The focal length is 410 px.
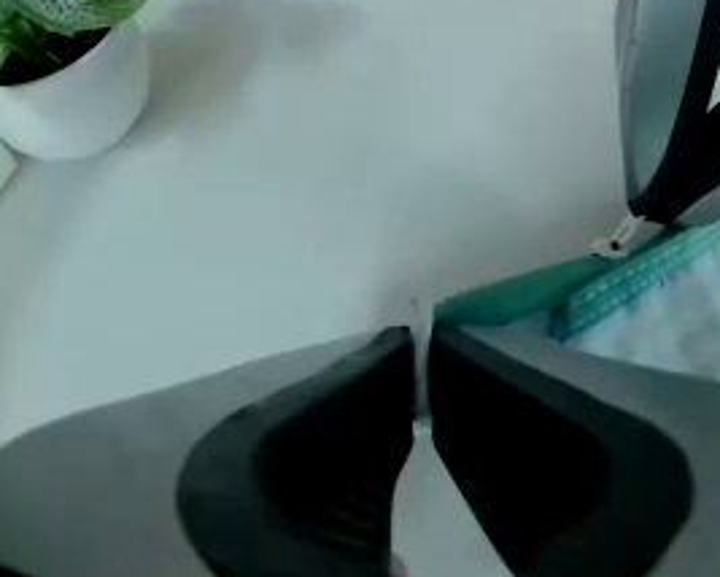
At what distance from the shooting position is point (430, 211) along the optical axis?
0.447 ft

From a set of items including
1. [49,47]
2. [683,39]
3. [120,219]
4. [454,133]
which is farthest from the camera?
[454,133]

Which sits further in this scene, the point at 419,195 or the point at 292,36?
the point at 292,36

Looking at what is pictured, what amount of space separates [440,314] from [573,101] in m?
0.12

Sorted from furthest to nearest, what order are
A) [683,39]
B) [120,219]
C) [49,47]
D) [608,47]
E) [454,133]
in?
1. [608,47]
2. [454,133]
3. [120,219]
4. [49,47]
5. [683,39]

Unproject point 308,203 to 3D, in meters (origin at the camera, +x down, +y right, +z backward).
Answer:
(-0.027, -0.017, -0.135)

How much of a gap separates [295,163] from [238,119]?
1.22 inches

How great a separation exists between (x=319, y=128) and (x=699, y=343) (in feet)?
0.49

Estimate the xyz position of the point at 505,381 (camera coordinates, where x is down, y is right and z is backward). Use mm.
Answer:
(21, 30, -88)

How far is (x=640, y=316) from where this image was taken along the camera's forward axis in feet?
0.36

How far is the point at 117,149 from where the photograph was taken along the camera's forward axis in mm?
137

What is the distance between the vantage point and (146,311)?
12.0 centimetres

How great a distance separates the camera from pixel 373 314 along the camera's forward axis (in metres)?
0.12

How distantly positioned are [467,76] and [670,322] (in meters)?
0.13

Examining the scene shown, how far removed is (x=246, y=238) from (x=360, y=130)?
0.06m

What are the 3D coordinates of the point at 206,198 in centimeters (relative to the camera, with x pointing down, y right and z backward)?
(-2.8, -5.2, -13.3)

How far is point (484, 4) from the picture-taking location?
0.601 feet

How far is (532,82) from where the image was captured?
162mm

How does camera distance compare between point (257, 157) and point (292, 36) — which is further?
point (292, 36)

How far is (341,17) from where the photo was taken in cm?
17.0

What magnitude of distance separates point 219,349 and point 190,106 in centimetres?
9.4

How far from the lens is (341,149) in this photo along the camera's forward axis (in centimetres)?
14.3

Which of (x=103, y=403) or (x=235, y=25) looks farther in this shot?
(x=235, y=25)
